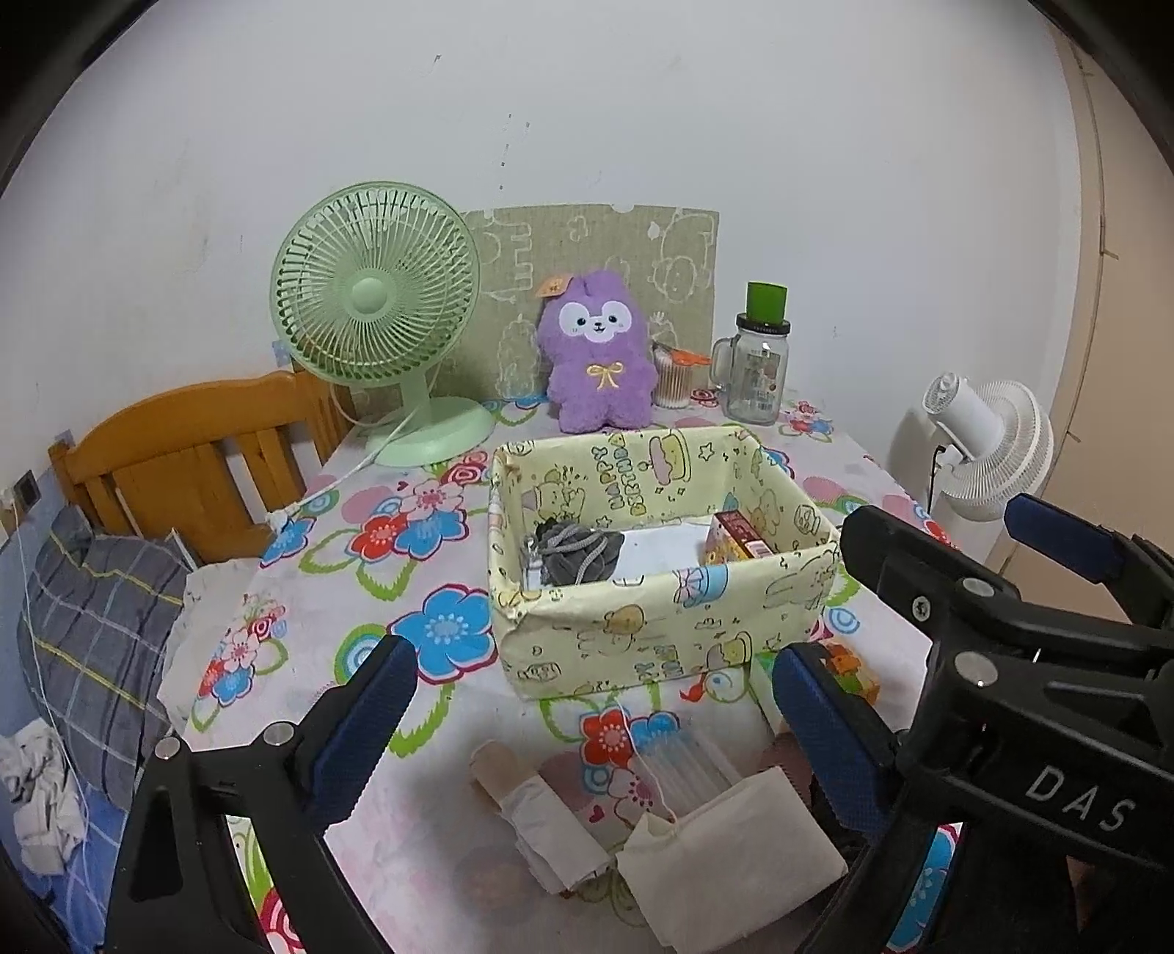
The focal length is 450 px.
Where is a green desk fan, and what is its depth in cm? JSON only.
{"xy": [376, 276], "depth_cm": 33.6}
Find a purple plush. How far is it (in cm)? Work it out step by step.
Location: (593, 332)
Endpoints: (551, 362), (648, 343)
Size in the image = √((648 - 551)² + (362 - 343)²) = 99 px
Real size ≈ 12.4 cm
Depth = focal length · real size / size in the image = 450 · 12.4 / 99 = 56.4 cm
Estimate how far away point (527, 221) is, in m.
0.513
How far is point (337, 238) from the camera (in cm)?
31.1
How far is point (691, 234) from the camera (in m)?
0.543
